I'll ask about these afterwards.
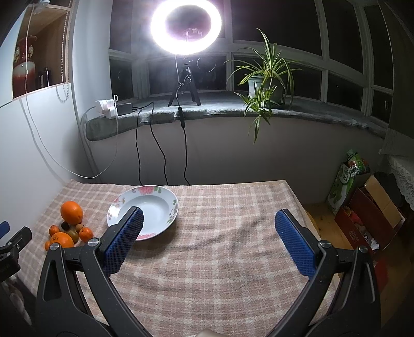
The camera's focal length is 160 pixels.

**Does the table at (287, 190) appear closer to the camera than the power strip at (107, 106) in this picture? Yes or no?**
yes

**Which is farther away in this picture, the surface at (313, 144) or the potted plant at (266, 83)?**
surface at (313, 144)

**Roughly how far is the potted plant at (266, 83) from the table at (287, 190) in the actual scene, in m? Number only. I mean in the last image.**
0.324

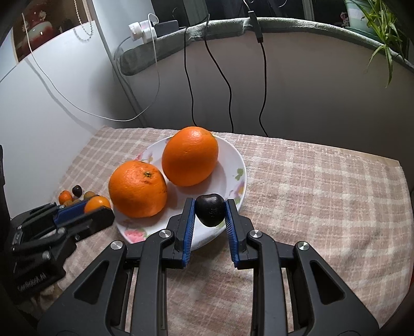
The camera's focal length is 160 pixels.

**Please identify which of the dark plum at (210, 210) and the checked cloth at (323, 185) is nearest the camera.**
dark plum

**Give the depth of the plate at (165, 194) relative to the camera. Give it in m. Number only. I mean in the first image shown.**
0.388

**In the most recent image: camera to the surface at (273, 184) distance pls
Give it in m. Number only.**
0.191

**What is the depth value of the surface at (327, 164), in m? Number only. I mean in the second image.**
0.185

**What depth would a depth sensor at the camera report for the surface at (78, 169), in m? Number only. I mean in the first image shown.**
0.533

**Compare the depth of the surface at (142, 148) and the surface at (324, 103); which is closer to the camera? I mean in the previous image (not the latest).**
surface at (142, 148)

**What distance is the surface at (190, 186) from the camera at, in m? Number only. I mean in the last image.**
0.211

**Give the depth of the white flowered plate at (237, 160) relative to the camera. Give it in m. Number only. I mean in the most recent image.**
0.189

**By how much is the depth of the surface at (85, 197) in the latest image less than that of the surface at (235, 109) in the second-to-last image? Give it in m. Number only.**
0.263

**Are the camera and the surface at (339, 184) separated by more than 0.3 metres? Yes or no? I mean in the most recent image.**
no

